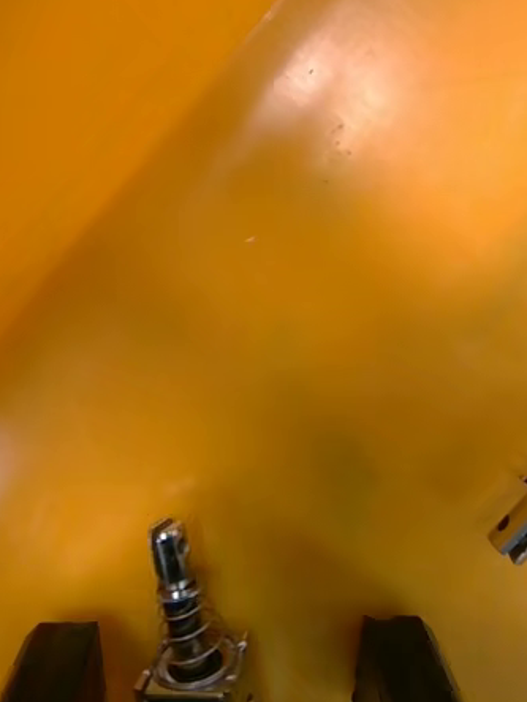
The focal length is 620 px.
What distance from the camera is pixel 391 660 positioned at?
91 mm

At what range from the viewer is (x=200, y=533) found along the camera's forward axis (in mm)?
98

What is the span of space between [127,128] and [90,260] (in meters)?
0.021

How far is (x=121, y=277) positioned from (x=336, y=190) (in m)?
0.032

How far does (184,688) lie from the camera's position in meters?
0.086

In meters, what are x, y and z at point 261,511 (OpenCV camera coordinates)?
(0.000, 0.025, 0.096)

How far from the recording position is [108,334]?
90mm

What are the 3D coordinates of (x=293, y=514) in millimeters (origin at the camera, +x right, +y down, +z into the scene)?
(5, 25, 96)

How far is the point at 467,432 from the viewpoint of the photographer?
9.3cm

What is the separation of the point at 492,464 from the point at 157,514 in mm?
51

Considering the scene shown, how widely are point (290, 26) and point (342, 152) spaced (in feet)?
0.057

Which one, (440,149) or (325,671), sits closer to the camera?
(440,149)

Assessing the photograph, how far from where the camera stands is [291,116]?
0.269 feet

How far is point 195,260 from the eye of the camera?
8.7cm

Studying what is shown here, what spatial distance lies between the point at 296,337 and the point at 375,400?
15 mm

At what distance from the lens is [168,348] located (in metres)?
0.090

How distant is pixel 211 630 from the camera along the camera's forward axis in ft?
0.306

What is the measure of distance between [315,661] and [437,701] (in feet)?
0.080

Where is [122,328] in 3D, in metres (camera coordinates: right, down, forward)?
(-0.020, -0.003, 0.090)

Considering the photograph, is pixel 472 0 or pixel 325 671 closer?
pixel 472 0
